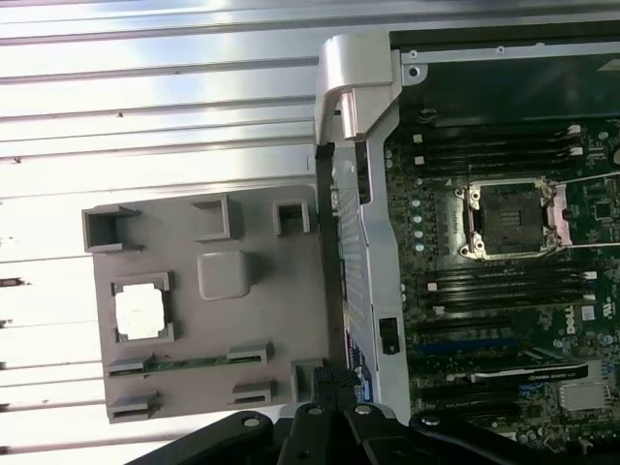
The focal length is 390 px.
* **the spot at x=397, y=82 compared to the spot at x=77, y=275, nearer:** The spot at x=397, y=82.
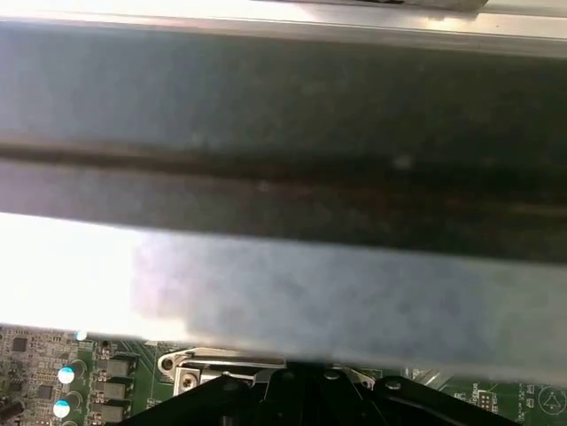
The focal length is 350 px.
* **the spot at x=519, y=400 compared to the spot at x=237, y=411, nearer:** The spot at x=237, y=411.
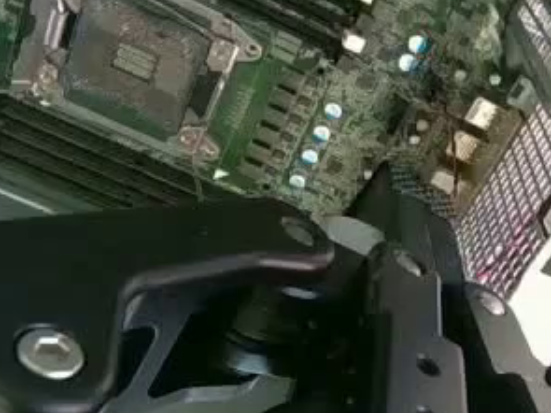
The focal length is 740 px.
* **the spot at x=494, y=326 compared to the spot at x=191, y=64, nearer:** The spot at x=494, y=326.
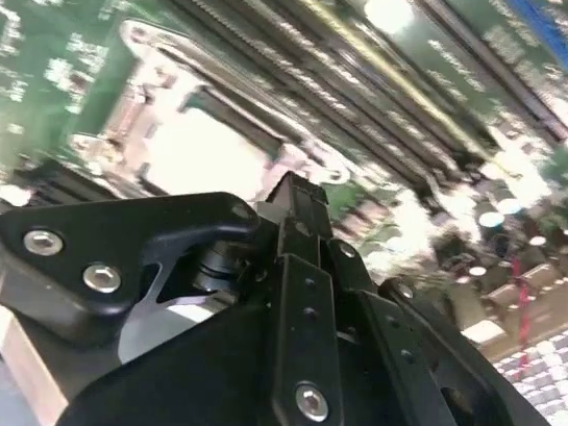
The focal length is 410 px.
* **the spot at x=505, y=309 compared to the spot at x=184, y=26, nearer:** The spot at x=184, y=26.
